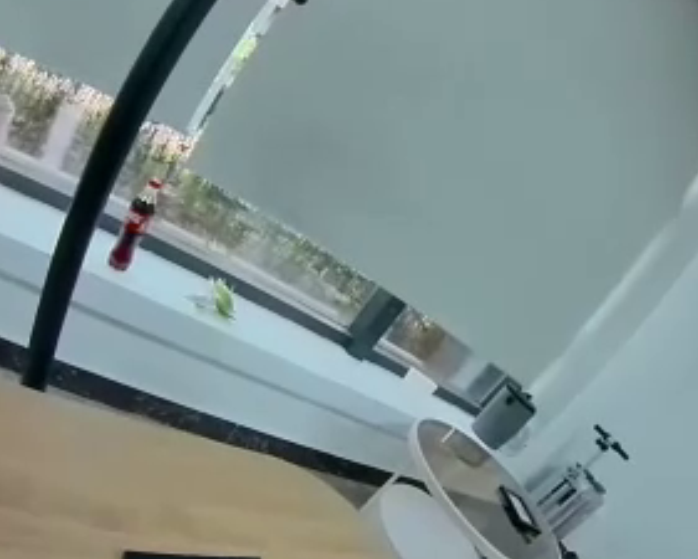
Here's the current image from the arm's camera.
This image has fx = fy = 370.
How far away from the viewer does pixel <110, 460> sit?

Pixel <110, 460> has a depth from the camera of 13.2 in.

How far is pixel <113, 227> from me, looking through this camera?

Pixel <113, 227> sits 41.8 in from the camera.

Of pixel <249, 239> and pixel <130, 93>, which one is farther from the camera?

Of pixel <130, 93> and pixel <249, 239>, the more distant from the viewpoint is pixel <249, 239>.

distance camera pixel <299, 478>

Measured from the camera, pixel <299, 478> is 19.8 in away.

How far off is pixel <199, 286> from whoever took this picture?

Measured from the camera, pixel <199, 286> is 44.4 in away.

